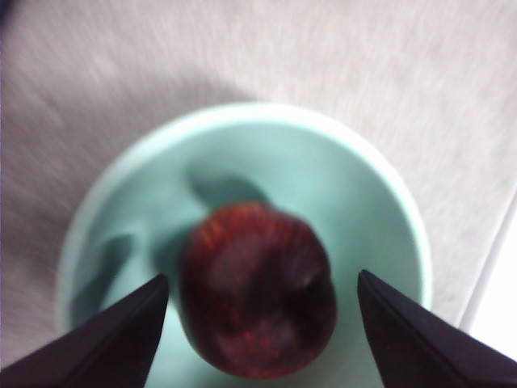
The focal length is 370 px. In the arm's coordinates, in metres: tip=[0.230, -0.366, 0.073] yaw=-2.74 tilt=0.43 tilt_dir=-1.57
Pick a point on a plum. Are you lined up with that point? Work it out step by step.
Plum: at (258, 300)
Where the gripper would land: (267, 282)
Offset right in the image ≈ -0.006 m
Offset up in the image ≈ -0.001 m
Image right, in the arm's axes = (cos(yaw), sin(yaw)) = (cos(-2.74), sin(-2.74)) = (-0.920, -0.391)
Image up, in the arm's axes = (-sin(yaw), cos(yaw)) = (0.391, -0.920)
Move = offset right × image right + offset up × image up = -0.006 × (-0.920, -0.391) + (-0.001) × (0.391, -0.920) = (0.005, 0.003) m
Goal = tip + move = (0.230, -0.366) + (0.005, 0.003) = (0.235, -0.363) m
Distance to move = √(0.005² + 0.003²) = 0.006 m
Lined up (within 0.02 m)? 0.006 < 0.02, so yes
